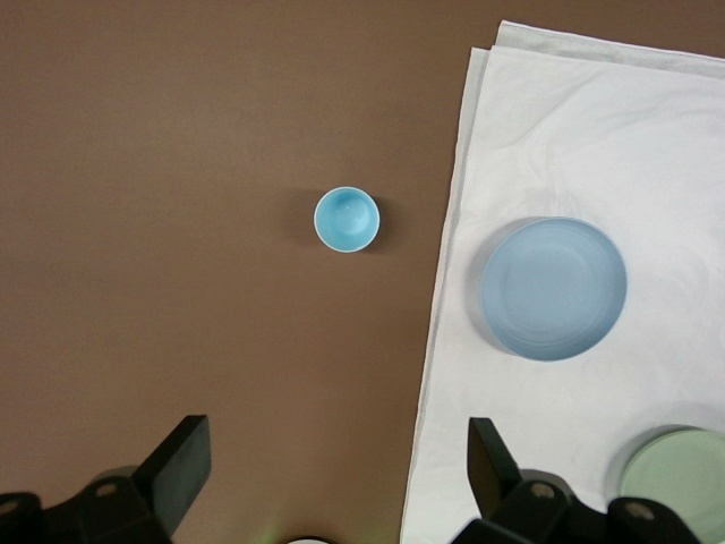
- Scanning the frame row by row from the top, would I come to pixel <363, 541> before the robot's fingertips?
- no
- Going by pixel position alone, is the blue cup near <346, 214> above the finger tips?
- yes
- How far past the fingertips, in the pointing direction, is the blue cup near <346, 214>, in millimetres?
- ~433 mm
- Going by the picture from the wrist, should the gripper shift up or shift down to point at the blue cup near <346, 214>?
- up
